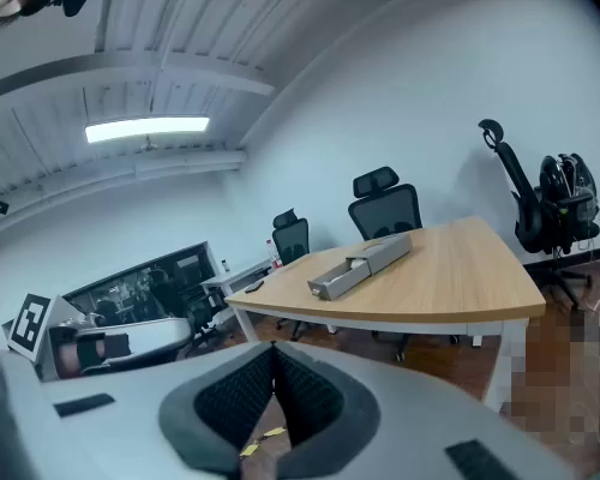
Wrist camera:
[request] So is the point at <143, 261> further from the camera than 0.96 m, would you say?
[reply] yes
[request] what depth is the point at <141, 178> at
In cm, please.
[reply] about 178.7 cm
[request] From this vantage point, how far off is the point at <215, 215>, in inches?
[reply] about 118.3 in
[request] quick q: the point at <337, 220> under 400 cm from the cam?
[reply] yes
